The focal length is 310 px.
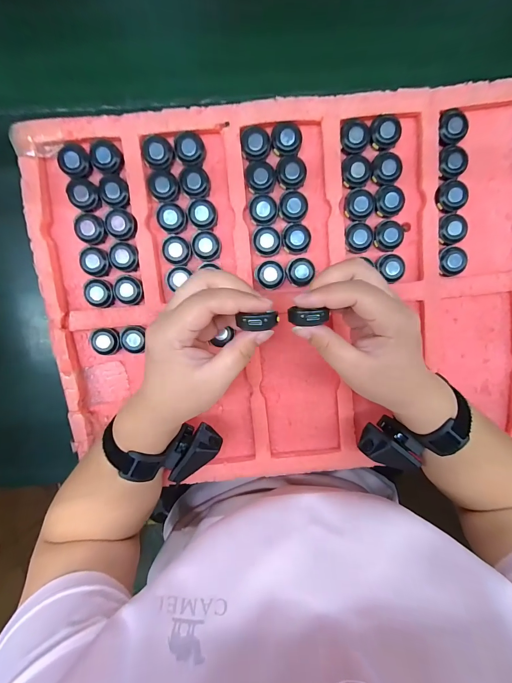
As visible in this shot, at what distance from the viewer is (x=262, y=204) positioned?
1.039 feet

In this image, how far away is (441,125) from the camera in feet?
1.018

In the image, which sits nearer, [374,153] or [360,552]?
[360,552]

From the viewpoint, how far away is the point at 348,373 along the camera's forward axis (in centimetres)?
22.1

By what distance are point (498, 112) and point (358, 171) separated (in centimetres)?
15.4

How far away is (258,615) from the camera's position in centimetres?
21.1

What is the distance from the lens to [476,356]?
337 mm

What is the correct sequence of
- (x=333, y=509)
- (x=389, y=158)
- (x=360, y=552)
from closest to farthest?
(x=360, y=552), (x=333, y=509), (x=389, y=158)

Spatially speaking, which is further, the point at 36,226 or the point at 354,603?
the point at 36,226

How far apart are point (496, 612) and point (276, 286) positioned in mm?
307

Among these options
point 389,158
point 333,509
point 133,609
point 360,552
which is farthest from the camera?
point 389,158

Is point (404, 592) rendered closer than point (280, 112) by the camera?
Yes

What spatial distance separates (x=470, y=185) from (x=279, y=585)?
16.52 inches

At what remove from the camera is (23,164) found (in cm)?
31.3

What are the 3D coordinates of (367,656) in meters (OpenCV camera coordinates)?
(0.073, 0.206, 0.188)

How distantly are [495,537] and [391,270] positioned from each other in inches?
11.17

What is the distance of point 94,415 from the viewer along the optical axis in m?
0.346

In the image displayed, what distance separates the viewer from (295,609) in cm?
21.2

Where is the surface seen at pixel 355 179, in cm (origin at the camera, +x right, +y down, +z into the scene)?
(10.0, -16.0, 31.4)

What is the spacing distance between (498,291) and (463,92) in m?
0.197

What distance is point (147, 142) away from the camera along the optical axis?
0.316 meters

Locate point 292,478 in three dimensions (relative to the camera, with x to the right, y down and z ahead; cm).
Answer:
(4.4, 16.6, 36.1)

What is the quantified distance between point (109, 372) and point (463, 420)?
357mm
